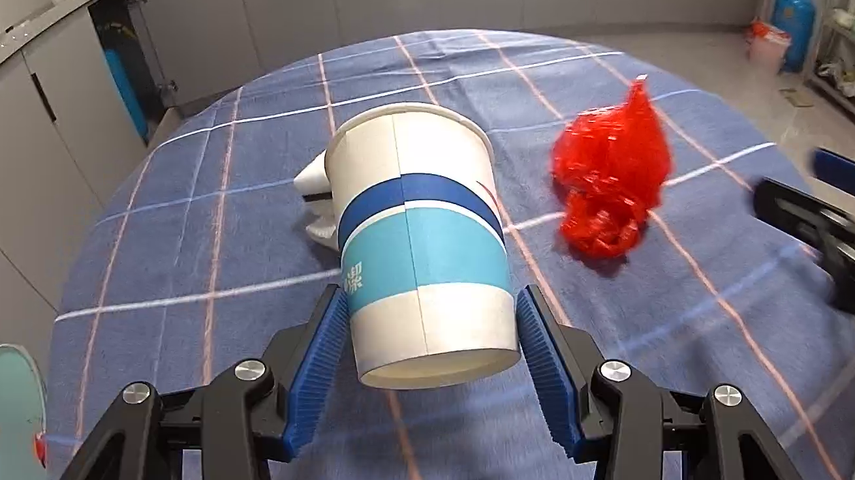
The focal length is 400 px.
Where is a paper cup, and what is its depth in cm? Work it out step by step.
Location: (409, 170)
Opposite edges: (342, 256), (501, 233)
Apparent size = √((501 - 342)² + (256 - 233)²) = 161 px
Physical size ≈ 5.1 cm
Distance from the camera = focal length · physical size / apparent size = 400 · 5.1 / 161 = 12.7 cm
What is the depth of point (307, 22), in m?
1.529
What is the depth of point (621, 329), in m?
0.173
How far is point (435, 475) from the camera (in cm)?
13.3
